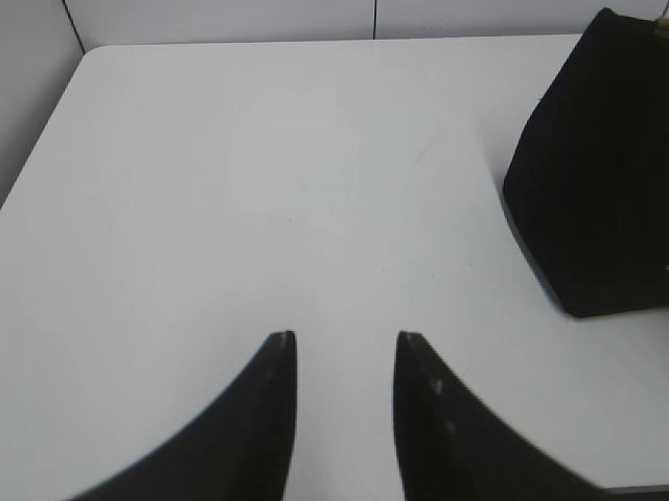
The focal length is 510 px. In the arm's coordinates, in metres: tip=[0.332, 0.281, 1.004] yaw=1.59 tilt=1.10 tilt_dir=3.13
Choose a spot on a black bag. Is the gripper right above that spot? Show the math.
Black bag: pixel (586, 183)
Spot straight below the gripper: below the picture
Offset right in the picture ≈ 0.172 m
Offset up in the picture ≈ 0.207 m
Picture right, in the arm's axes = (cos(yaw), sin(yaw)) = (cos(1.59), sin(1.59)) = (-0.019, 1.000)
Picture up, in the arm's axes = (-sin(yaw), cos(yaw)) = (-1.000, -0.019)
Move = offset right × picture right + offset up × picture up = 0.172 × (-0.019, 1.000) + 0.207 × (-1.000, -0.019) = (-0.210, 0.168) m
New position = tip + move = (0.332, 0.281) + (-0.210, 0.168) = (0.122, 0.449) m
Length of the move = √((-0.210)² + 0.168²) = 0.269 m
Lined up (within 0.02 m)? 0.269 ≥ 0.02, so no
